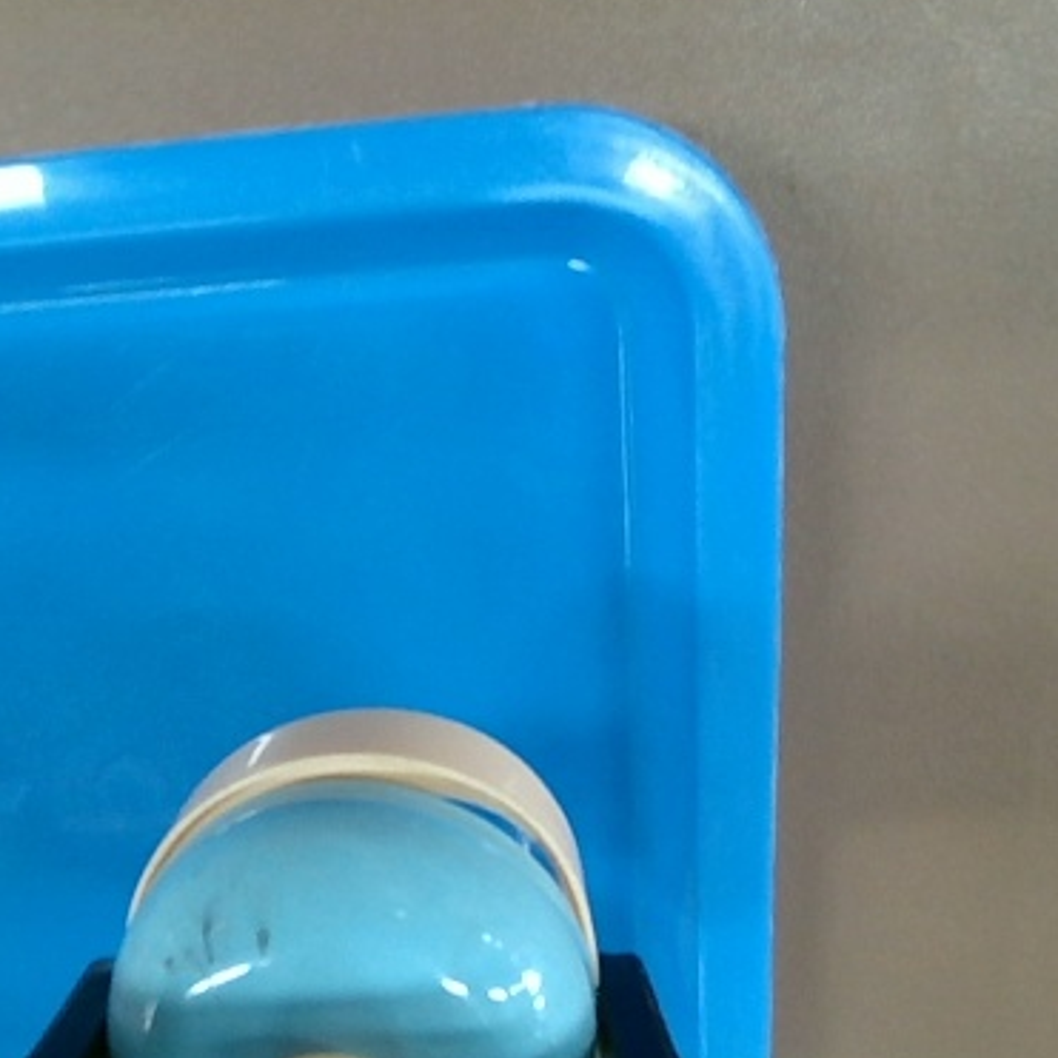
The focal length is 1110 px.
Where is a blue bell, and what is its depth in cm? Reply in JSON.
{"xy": [357, 968], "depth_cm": 11.5}
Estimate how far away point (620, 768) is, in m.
0.235
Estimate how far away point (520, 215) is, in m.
0.182
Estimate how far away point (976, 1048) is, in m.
0.255
